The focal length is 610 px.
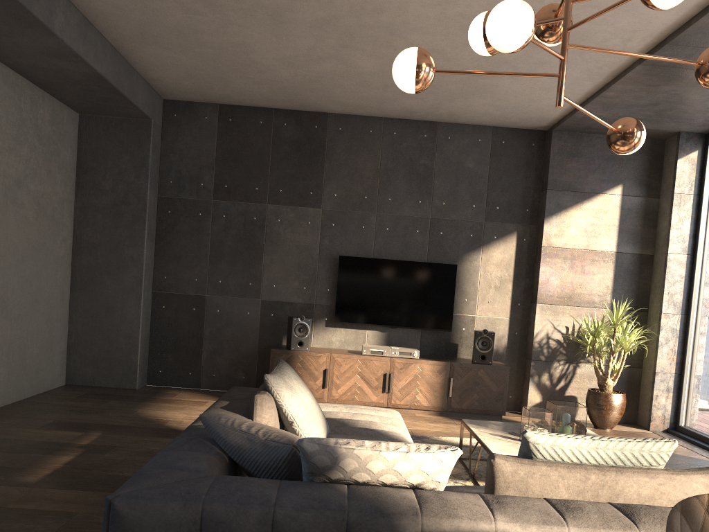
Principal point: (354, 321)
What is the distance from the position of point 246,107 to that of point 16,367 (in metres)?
3.42

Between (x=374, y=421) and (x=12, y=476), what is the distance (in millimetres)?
2128

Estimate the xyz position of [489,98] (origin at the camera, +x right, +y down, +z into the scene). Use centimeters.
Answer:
(125, -206, 565)

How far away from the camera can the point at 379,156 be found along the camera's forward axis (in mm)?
6532

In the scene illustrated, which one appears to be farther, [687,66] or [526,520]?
[687,66]

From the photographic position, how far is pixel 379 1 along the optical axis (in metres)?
3.91

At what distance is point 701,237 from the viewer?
605 centimetres

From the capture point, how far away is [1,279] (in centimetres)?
499

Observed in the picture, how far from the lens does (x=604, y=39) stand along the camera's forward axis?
4.22 m

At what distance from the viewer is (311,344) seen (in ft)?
21.7

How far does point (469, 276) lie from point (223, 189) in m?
2.79

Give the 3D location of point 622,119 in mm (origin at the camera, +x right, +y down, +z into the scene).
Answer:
(1383, -1044, 3153)

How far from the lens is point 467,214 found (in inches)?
259

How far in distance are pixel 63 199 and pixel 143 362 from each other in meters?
1.80

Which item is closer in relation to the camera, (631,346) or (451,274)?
(631,346)

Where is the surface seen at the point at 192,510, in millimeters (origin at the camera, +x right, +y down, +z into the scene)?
(-458, 531, 1726)

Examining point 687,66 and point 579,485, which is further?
point 687,66

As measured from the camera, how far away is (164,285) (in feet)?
21.5

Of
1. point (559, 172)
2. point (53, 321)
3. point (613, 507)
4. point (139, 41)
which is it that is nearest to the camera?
point (613, 507)

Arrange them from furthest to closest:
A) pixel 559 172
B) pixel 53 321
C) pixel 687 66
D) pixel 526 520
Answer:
pixel 559 172 > pixel 53 321 > pixel 687 66 > pixel 526 520

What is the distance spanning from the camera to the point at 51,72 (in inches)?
193

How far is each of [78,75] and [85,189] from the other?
1.52 metres

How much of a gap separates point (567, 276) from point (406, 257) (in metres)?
1.71
